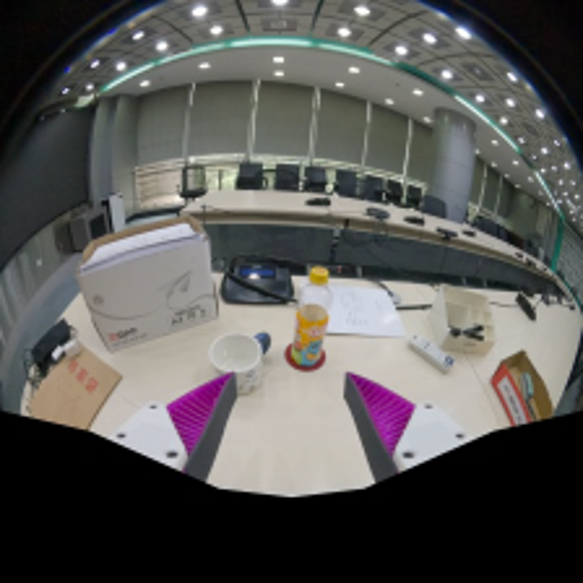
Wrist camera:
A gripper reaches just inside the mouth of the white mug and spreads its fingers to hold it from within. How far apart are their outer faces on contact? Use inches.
3.4 in
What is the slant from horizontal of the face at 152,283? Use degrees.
90 deg
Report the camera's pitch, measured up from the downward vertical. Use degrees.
57 deg
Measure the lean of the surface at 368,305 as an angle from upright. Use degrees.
88 deg
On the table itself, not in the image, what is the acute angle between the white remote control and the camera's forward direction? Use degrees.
40 deg
